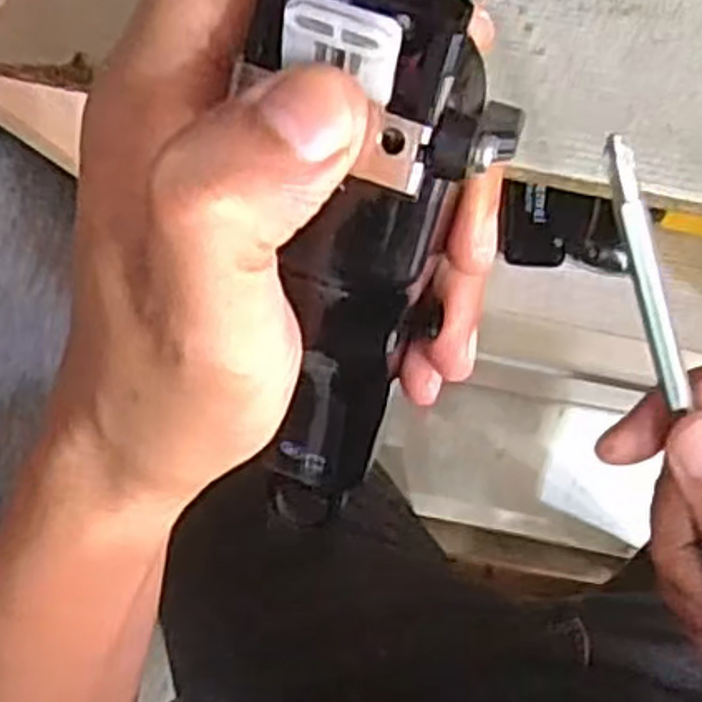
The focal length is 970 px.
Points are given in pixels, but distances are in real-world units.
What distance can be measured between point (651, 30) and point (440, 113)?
0.483ft

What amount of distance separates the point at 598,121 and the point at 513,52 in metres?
0.032

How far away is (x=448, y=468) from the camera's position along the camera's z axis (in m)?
1.131

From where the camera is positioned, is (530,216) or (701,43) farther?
(530,216)

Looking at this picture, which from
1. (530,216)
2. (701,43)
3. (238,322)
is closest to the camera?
(238,322)

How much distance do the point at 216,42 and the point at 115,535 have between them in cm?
11.6

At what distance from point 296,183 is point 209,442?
0.200ft

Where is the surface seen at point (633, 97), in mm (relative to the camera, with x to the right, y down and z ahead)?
(83, -74, 289)

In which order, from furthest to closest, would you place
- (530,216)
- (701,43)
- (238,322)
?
(530,216)
(701,43)
(238,322)

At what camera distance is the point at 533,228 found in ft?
1.733

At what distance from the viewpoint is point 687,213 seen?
1.735 ft

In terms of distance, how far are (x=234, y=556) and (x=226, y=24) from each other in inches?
17.31

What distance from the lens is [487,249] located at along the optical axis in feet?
0.707

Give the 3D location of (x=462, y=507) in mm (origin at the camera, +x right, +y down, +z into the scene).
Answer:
(130, 183, 1113)

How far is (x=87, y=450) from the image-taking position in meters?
0.226

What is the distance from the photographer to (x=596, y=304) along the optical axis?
1.814 feet

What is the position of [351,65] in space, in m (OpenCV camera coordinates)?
(0.001, -0.047, 0.171)

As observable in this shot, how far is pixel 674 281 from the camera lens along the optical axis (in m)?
0.536

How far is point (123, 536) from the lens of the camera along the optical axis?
24.0 centimetres

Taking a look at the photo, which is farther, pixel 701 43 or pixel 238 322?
pixel 701 43

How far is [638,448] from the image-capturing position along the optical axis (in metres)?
0.236

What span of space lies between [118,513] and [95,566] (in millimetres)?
22
